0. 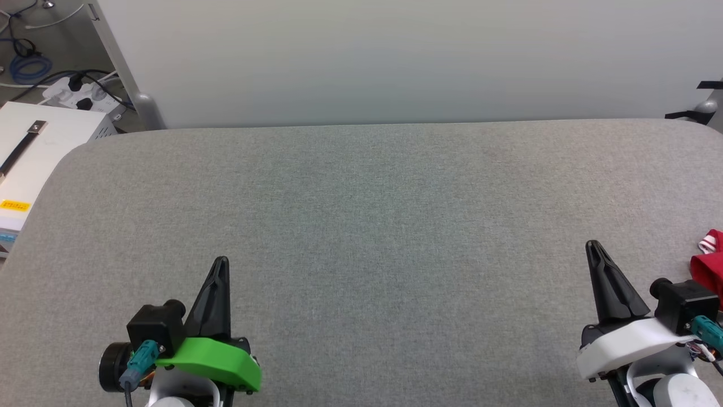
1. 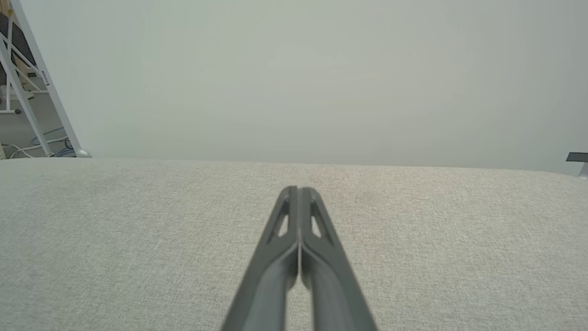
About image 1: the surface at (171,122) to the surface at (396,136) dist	50.9 cm.
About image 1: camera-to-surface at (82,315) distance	25.1 cm.
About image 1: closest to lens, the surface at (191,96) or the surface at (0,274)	The surface at (0,274).
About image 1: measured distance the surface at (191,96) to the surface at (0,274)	48.2 cm.
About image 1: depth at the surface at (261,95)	65.9 cm.
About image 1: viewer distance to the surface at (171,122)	73.8 cm.
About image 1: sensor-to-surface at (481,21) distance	51.7 cm.
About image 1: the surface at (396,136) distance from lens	65.0 cm.
